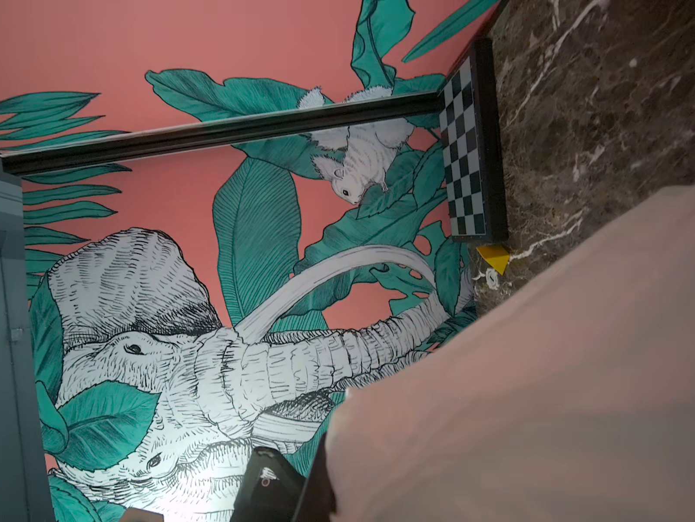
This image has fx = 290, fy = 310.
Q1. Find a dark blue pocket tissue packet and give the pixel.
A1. not in frame

Q2. Between the surface at x=588, y=219 and the surface at x=374, y=59, which is nearer the lens?
A2. surface at x=588, y=219

Q3. Next, the distance between the surface at x=239, y=479 and the surface at x=561, y=71. (in cm) Just the number.
A3. 82.8

